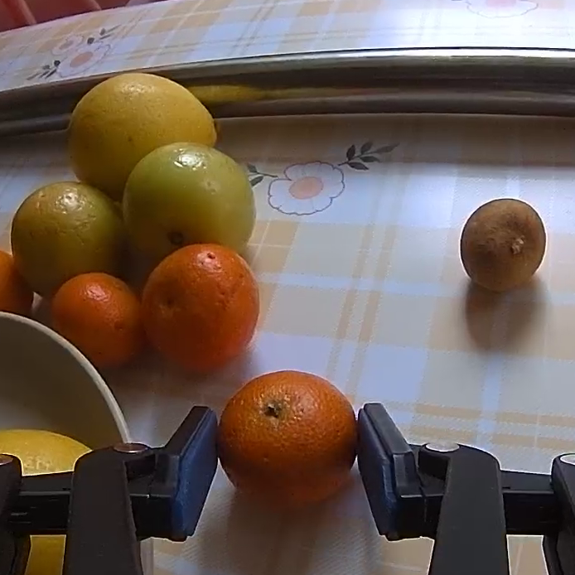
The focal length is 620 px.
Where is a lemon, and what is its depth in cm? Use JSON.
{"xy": [124, 116], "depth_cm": 22.7}
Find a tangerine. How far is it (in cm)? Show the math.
Position in the image: (202, 296)
Edge pixels: (200, 244), (200, 371)
Size in pixels = 371 - 244 = 127 px
Physical size ≈ 3.9 cm
Distance from the camera = focal length × physical size / size in pixels = 620 × 3.9 / 127 = 19.0 cm
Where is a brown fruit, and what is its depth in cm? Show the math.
Position in the image: (502, 247)
Edge pixels: (502, 199), (502, 291)
Size in pixels = 291 - 199 = 92 px
Physical size ≈ 2.8 cm
Distance from the camera = focal length × physical size / size in pixels = 620 × 2.8 / 92 = 18.9 cm
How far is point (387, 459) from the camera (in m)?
0.107
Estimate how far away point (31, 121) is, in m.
0.319
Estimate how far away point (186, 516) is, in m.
0.096
